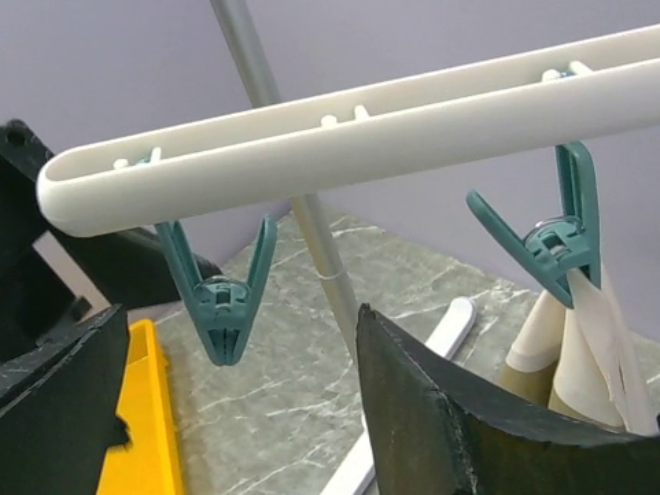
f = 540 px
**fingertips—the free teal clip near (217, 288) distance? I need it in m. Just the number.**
0.022

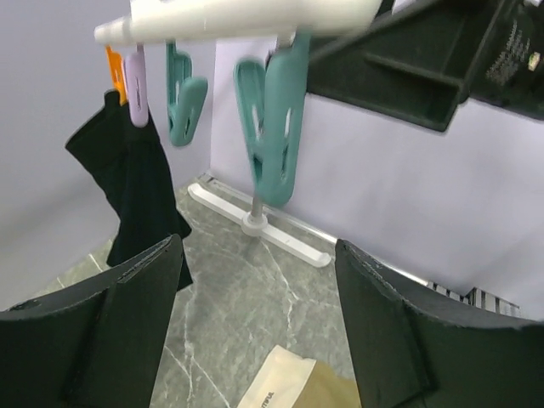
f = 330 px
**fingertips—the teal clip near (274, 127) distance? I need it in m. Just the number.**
0.054

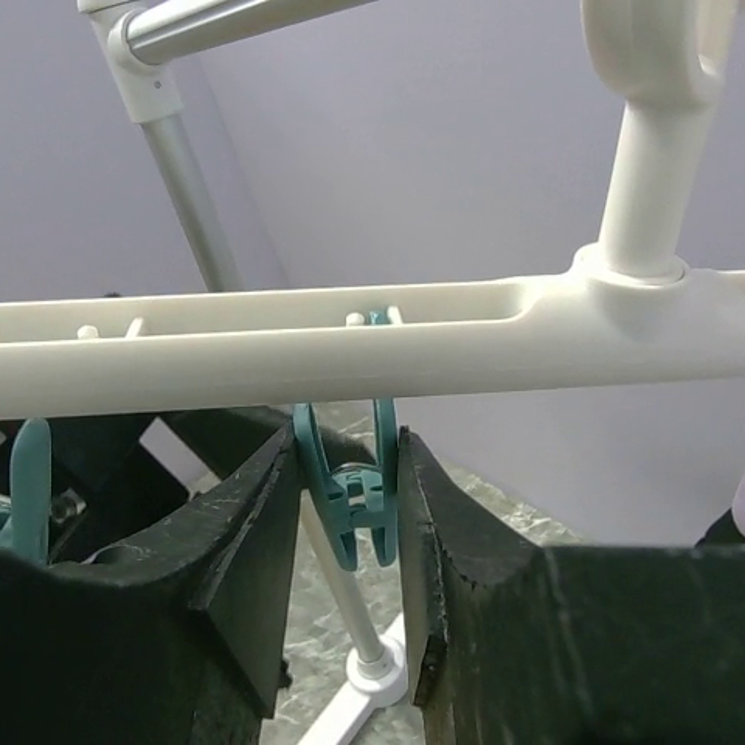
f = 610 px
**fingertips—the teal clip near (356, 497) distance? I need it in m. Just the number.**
0.013

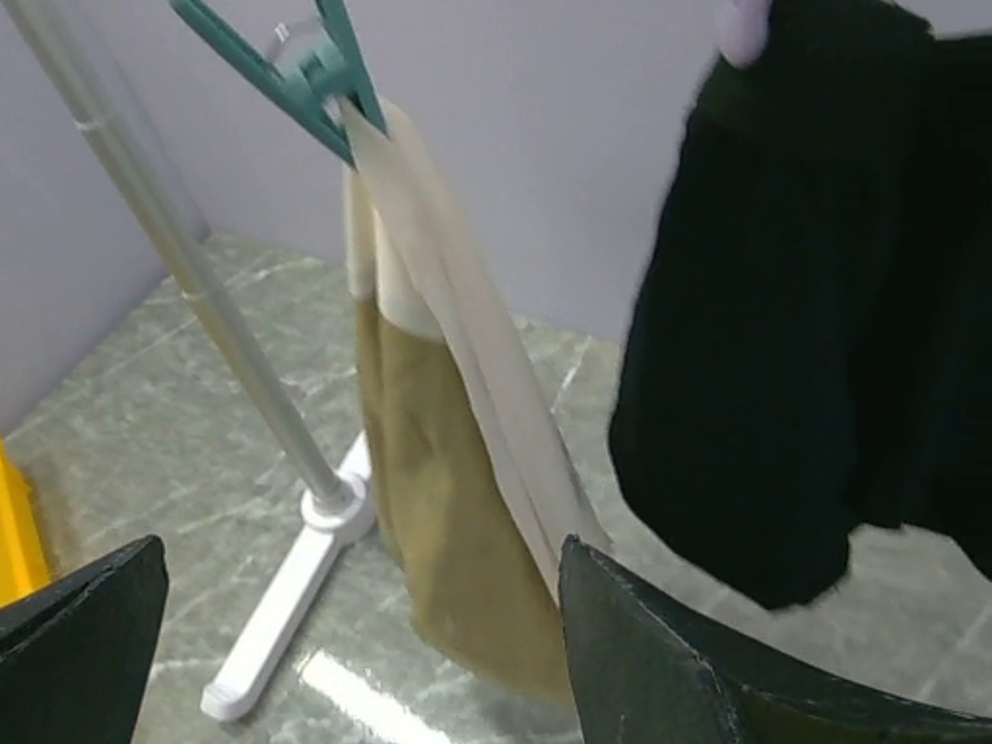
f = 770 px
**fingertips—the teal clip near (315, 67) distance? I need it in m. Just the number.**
0.104

